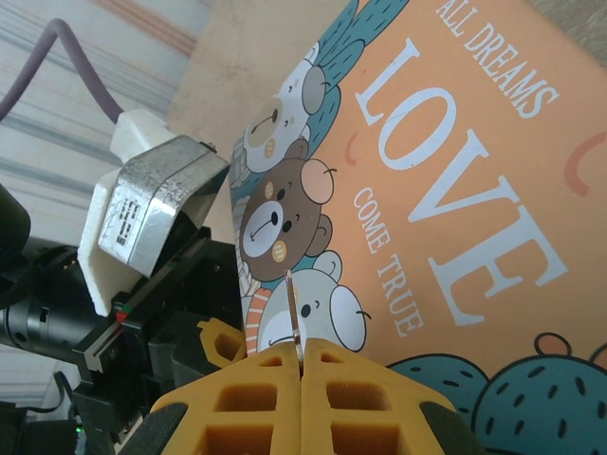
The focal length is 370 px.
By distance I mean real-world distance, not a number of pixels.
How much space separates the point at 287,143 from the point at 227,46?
14.67 inches

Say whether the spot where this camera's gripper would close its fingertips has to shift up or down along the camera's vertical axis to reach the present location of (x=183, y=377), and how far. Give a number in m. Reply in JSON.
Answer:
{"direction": "down", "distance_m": 0.020}

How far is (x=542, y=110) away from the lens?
0.260 ft

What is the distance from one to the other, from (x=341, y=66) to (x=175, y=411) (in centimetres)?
12.2

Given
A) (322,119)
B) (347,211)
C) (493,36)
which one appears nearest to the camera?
(493,36)

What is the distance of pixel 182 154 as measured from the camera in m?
0.13

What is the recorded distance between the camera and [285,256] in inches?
5.23

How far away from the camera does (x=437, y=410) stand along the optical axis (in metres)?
0.06

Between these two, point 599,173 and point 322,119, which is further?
point 322,119

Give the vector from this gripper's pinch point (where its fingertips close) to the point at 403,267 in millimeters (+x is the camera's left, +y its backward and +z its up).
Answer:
(-25, -1, 23)

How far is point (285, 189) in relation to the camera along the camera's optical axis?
5.71 inches

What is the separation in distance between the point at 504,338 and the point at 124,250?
0.12 meters

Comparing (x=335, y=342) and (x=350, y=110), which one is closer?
(x=335, y=342)

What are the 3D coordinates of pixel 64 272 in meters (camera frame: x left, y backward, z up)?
(0.113, -0.178, -0.023)

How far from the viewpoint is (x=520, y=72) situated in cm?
8.5

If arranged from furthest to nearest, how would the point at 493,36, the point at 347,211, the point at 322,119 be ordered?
1. the point at 322,119
2. the point at 347,211
3. the point at 493,36

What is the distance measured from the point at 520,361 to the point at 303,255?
70mm

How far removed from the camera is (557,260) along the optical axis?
70 mm

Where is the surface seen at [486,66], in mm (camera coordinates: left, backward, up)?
(-46, -92, 39)

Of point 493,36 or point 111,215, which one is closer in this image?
point 493,36

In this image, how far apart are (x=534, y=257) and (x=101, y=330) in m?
0.15

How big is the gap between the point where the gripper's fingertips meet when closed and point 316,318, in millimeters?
20

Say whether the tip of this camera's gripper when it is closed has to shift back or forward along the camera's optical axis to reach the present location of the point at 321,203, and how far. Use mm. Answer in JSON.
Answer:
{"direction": "forward", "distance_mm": 32}

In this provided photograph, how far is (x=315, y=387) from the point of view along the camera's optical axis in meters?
0.07

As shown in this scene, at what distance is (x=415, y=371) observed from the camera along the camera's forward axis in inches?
3.36

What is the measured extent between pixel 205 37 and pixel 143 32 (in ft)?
0.41

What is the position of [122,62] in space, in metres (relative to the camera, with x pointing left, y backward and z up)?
(0.288, -0.597, 0.263)
